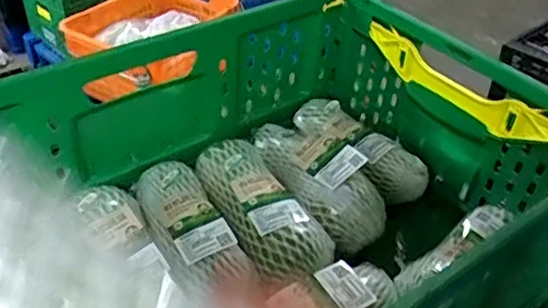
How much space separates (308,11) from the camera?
0.685 m

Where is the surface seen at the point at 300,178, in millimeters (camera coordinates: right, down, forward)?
(30, 27, 642)

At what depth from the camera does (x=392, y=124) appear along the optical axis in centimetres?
74.4

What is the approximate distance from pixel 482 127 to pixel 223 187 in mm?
290

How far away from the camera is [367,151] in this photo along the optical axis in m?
0.695

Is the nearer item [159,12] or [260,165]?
[260,165]

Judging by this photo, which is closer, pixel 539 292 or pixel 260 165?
pixel 539 292

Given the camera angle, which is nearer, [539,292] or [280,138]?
[539,292]

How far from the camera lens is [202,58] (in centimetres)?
62.6

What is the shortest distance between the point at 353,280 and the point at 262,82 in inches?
11.47

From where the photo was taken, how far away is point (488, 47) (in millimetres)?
2632

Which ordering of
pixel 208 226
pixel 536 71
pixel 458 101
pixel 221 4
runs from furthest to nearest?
1. pixel 221 4
2. pixel 536 71
3. pixel 458 101
4. pixel 208 226

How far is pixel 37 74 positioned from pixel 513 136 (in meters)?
0.479

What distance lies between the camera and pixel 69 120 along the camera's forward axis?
0.565 meters

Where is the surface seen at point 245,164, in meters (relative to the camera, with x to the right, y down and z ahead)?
(-0.032, 0.012, 0.646)

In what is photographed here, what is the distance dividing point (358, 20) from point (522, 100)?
8.70 inches

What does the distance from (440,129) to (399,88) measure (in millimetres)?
70

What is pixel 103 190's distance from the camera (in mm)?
585

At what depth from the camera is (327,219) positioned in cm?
61.1

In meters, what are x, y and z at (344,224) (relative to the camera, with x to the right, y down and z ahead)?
(0.074, 0.075, 0.610)

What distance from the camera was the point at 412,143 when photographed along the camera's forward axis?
0.737 metres

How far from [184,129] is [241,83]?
8.8 centimetres

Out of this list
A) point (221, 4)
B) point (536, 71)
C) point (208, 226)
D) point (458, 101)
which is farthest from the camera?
point (221, 4)
